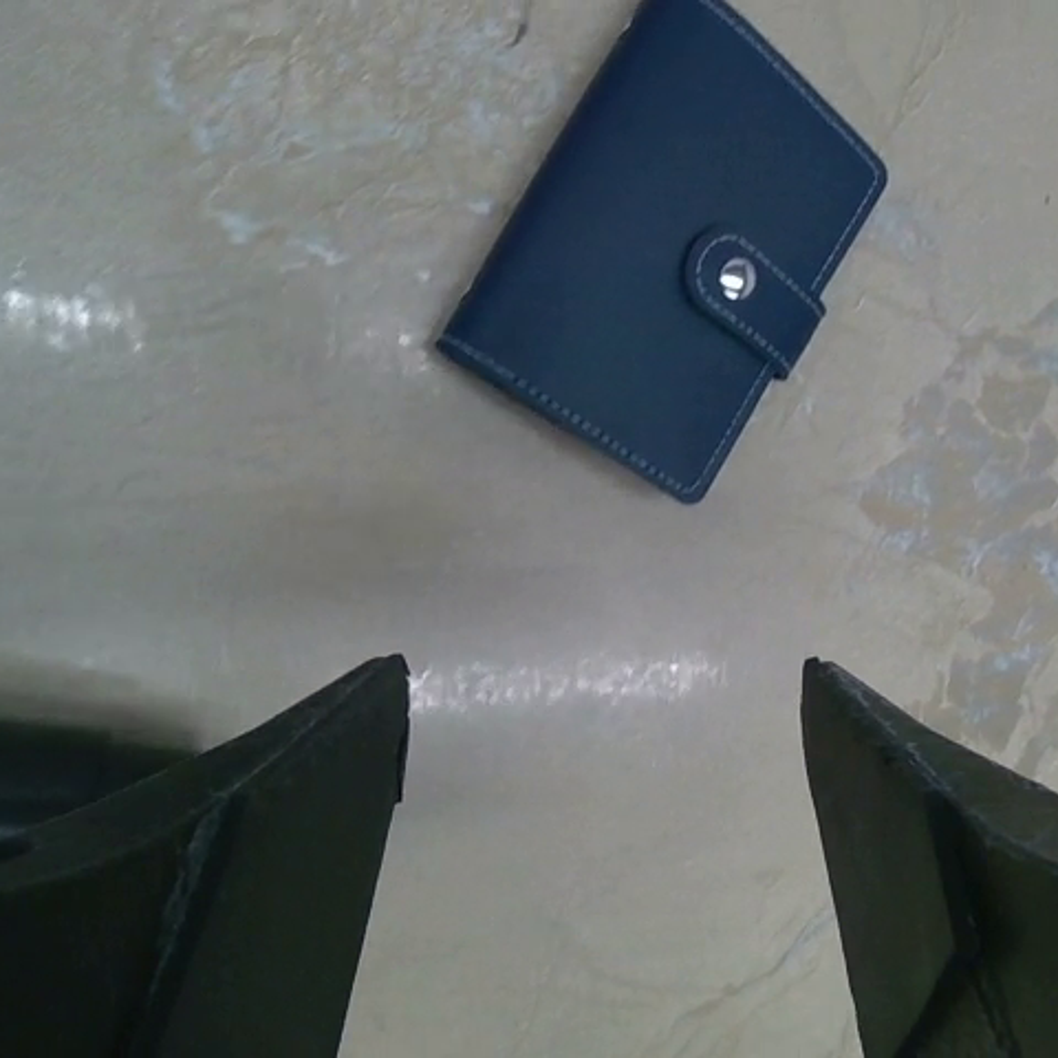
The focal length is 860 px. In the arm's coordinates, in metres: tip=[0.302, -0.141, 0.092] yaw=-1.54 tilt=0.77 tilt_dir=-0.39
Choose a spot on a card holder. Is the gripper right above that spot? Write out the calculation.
Card holder: pixel (642, 298)
Going straight down, the gripper lands at: (498, 585)
Offset right in the image ≈ 0.031 m
Offset up in the image ≈ 0.072 m
Image right, in the arm's axes = (cos(yaw), sin(yaw)) = (cos(-1.54), sin(-1.54)) = (0.031, -1.000)
Image up, in the arm's axes = (-sin(yaw), cos(yaw)) = (1.000, 0.031)
Move = offset right * image right + offset up * image up = 0.031 * (0.031, -1.000) + 0.072 * (1.000, 0.031) = (0.073, -0.029) m
New position = tip + move = (0.302, -0.141) + (0.073, -0.029) = (0.375, -0.170) m
Length of the move = sqrt(0.073^2 + (-0.029)^2) = 0.079 m
Lined up (within 0.02 m)? 0.079 >= 0.02, so no
